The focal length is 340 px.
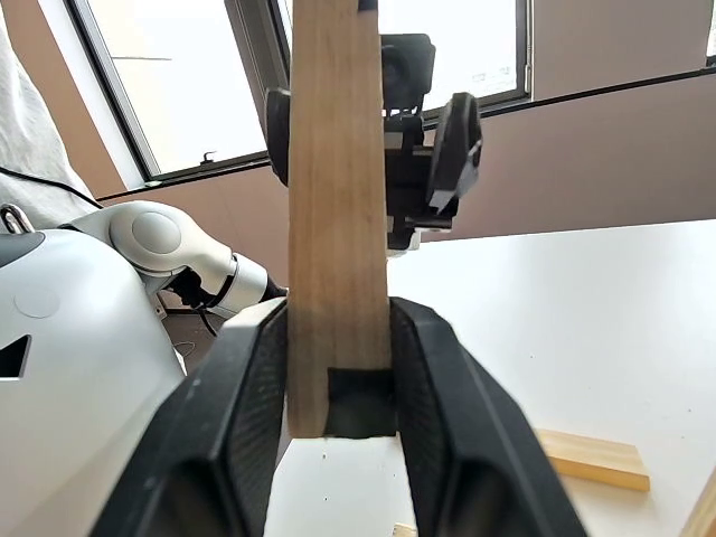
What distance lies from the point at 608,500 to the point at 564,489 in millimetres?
349

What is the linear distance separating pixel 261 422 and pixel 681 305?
627 mm

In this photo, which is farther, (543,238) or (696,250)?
(543,238)

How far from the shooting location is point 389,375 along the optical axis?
94mm

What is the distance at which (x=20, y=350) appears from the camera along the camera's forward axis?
0.600 ft

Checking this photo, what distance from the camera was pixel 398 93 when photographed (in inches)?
8.33

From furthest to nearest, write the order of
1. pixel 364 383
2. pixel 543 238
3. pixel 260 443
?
pixel 543 238 > pixel 364 383 > pixel 260 443

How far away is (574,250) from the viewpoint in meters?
0.669

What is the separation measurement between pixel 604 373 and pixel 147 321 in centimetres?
48.8

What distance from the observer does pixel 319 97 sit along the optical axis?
0.366 ft

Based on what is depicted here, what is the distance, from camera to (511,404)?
0.060 meters

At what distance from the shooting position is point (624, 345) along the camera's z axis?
437 millimetres

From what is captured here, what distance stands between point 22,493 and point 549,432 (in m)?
0.405

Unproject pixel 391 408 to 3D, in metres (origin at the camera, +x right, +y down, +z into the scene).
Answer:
(0.012, 0.033, 0.093)

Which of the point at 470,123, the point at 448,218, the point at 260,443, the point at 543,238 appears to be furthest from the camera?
the point at 543,238

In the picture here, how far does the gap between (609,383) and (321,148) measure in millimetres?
449

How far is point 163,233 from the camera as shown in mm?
299

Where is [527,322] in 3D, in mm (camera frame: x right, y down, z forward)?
(277, 53, 520)

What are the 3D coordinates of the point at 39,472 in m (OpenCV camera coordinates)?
(-0.162, 0.098, 0.176)

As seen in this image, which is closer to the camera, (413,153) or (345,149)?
(345,149)

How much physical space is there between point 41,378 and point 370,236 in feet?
0.674

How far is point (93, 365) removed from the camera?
20.9 centimetres

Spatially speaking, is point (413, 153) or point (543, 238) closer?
point (413, 153)
